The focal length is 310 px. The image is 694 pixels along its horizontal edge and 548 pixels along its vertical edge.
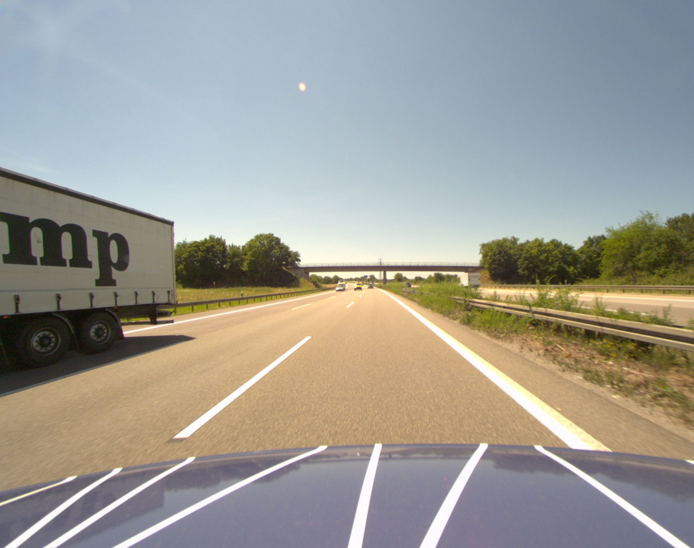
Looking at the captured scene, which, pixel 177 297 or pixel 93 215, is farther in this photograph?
pixel 177 297

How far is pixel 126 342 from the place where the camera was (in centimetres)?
956

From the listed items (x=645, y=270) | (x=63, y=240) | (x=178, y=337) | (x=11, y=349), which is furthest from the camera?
(x=645, y=270)

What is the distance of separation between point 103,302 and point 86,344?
1112 millimetres

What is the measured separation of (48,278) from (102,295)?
132 cm

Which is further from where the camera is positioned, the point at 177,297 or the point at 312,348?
the point at 177,297

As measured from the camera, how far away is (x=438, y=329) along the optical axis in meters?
10.4

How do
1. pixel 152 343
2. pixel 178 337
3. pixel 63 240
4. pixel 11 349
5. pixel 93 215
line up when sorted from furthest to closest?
pixel 178 337, pixel 152 343, pixel 93 215, pixel 63 240, pixel 11 349

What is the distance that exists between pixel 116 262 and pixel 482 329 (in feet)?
35.3

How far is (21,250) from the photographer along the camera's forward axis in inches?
279

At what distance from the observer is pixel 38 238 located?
24.1ft

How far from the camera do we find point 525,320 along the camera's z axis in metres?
8.17

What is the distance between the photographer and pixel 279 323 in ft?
47.0

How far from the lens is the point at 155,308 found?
1141cm

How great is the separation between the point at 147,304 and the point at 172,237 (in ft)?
8.76

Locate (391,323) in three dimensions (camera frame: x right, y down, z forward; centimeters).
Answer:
(191, 204, 1248)

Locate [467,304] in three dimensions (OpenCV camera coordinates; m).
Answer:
(5.80, 1.44, 14.10)

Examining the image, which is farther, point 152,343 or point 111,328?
point 152,343

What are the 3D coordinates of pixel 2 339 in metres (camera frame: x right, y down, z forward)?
(-6.59, 1.28, 6.75)

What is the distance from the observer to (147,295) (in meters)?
10.4

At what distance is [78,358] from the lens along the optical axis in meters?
8.80

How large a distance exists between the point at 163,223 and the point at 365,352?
27.7ft

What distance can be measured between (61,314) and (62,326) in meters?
0.31
